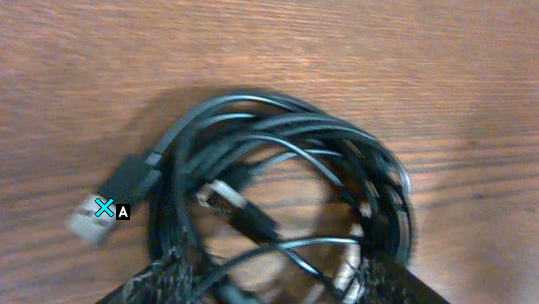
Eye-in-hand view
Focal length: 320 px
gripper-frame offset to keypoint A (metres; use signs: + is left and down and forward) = [+0.061, -0.009, +0.018]
